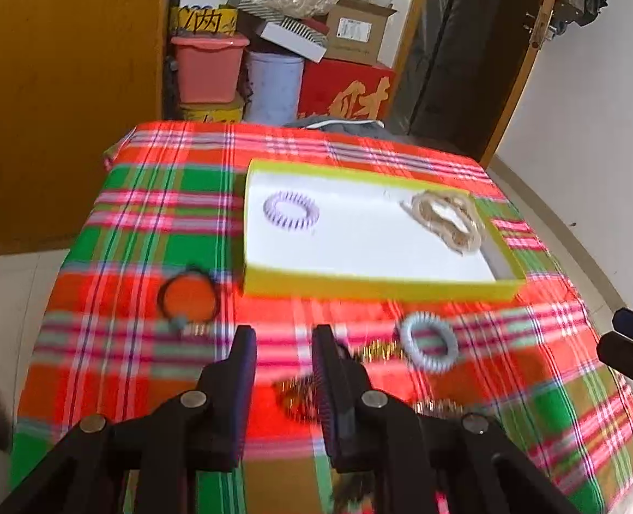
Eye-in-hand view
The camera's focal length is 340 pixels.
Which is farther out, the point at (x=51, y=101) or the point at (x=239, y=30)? the point at (x=239, y=30)
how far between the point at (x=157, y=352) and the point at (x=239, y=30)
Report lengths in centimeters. 98.0 cm
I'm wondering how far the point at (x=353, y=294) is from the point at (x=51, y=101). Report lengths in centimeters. 72.0 cm
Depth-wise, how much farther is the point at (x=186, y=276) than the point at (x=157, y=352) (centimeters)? 4.7 cm
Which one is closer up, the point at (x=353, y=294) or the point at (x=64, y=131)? the point at (x=353, y=294)
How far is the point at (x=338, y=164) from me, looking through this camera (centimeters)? 42.9 cm
